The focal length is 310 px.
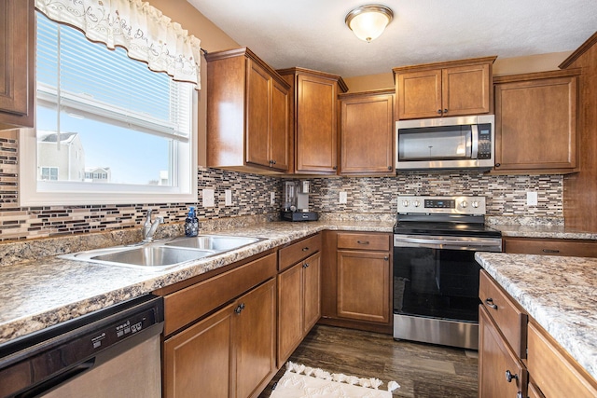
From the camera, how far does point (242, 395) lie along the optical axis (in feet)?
4.79

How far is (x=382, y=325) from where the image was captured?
263 centimetres

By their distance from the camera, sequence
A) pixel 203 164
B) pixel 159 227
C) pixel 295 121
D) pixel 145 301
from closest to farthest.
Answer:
pixel 145 301 → pixel 159 227 → pixel 203 164 → pixel 295 121

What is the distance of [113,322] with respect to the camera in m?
0.80

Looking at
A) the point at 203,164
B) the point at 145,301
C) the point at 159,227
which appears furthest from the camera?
the point at 203,164

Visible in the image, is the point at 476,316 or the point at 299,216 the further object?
the point at 299,216

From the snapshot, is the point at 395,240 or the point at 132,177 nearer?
the point at 132,177

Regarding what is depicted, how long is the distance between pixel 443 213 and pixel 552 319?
2377 mm

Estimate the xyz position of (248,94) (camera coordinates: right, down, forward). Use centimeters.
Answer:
(-35, -73, 216)

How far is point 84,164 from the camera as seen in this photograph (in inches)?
59.5

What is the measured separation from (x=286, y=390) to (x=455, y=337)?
4.54ft

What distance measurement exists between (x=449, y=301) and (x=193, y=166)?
216cm

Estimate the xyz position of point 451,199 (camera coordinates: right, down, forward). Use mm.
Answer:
(1433, 9, 2889)

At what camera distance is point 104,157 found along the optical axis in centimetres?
162

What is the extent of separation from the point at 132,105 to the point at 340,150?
1.84 meters

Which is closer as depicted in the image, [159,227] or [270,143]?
[159,227]

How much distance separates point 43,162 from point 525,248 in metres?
2.97

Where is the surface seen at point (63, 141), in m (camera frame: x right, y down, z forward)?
(-1.08, -0.27, 1.42)

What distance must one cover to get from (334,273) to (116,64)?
2.17 metres

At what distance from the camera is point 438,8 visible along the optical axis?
2.09 m

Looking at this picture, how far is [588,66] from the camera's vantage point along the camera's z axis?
2377 millimetres

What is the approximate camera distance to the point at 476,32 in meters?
2.38

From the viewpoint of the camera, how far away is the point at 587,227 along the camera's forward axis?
7.77ft
